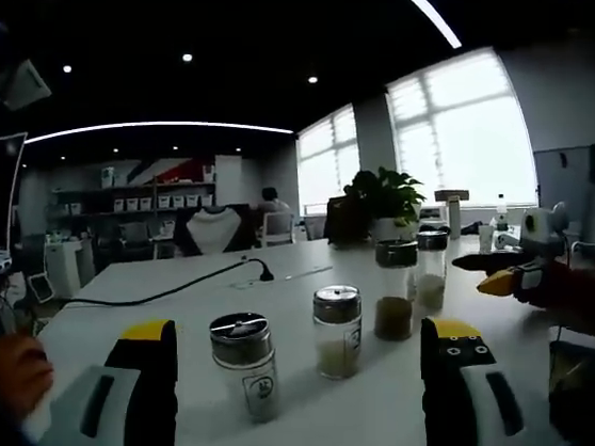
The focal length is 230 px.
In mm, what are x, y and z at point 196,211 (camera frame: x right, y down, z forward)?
(-579, -65, 1196)

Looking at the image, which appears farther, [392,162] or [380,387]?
[392,162]

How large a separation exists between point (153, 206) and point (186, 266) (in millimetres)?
4295

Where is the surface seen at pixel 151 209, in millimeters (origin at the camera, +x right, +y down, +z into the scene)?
(-3119, -288, 4068)

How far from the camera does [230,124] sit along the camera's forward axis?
3.481m

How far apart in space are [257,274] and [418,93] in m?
2.852

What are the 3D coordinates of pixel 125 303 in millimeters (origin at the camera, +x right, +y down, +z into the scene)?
(-356, 165, 339)

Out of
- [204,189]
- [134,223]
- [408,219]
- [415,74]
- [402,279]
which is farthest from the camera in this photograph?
[204,189]

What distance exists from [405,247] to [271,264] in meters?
0.590

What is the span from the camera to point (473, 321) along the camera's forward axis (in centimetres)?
22.1

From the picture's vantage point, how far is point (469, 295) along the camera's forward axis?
0.309 metres

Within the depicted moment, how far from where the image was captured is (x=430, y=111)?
208.8 cm

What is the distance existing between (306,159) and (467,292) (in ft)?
13.911

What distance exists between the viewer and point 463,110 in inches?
67.80

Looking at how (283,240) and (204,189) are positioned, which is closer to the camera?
(283,240)

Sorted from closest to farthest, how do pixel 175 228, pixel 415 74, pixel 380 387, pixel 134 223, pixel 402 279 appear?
pixel 380 387 → pixel 402 279 → pixel 175 228 → pixel 415 74 → pixel 134 223

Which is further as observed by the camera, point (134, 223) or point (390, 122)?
point (134, 223)

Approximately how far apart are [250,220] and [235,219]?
0.086 meters

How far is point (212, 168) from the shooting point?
4.864 metres

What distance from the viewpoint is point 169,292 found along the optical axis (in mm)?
398

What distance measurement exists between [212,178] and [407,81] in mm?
4339

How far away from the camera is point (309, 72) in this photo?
268.0 cm

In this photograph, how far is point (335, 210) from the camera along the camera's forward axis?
1155mm
